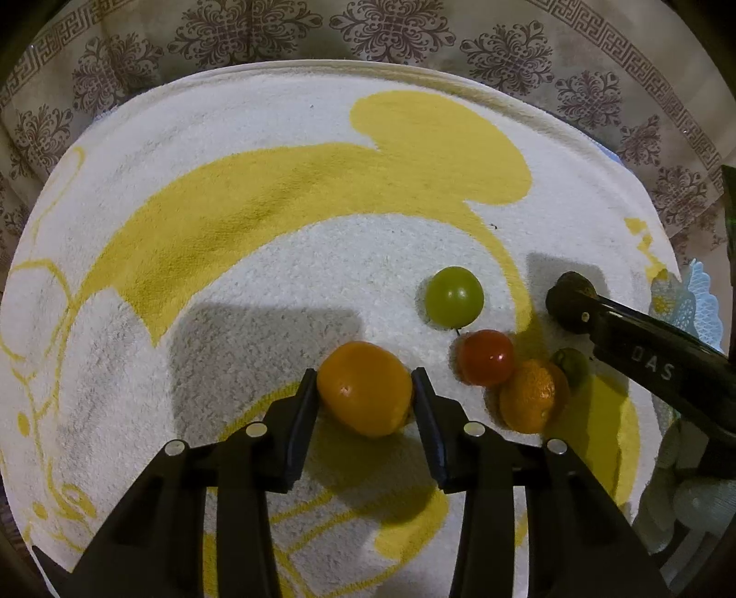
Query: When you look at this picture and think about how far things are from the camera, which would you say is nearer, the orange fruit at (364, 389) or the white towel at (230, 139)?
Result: orange fruit
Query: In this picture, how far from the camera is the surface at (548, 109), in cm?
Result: 27.9
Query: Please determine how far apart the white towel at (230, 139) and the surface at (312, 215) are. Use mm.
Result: 90
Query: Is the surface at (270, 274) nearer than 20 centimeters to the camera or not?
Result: Yes.
